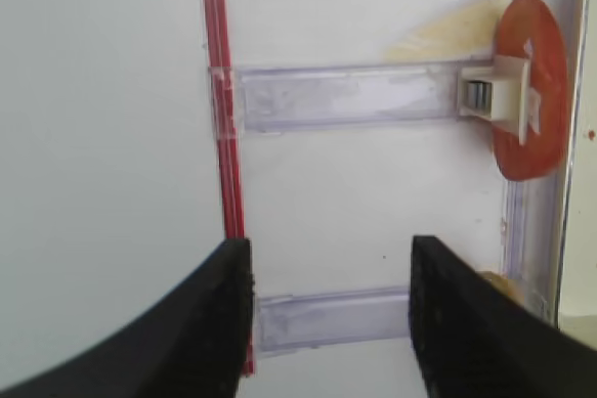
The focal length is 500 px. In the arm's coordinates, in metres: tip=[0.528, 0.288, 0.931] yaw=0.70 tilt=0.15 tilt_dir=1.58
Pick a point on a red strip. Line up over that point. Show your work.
Red strip: at (226, 165)
Where the gripper would land: (299, 133)
Gap right in the picture ≈ -0.040 m
Gap up in the picture ≈ -0.017 m
Picture right, in the arm's axes = (cos(yaw), sin(yaw)) = (cos(0.70), sin(0.70)) = (0.765, 0.644)
Picture up, in the arm's axes = (-sin(yaw), cos(yaw)) = (-0.644, 0.765)
Move = gap right × picture right + gap up × picture up = -0.040 × (0.765, 0.644) + (-0.017) × (-0.644, 0.765) = (-0.020, -0.039) m
Goal = tip + move = (0.528, 0.288) + (-0.020, -0.039) = (0.508, 0.249) m
Distance to move = √((-0.020)² + (-0.039)²) = 0.044 m
Lined up before the move (within 0.02 m)? 0.044 ≥ 0.02, so no
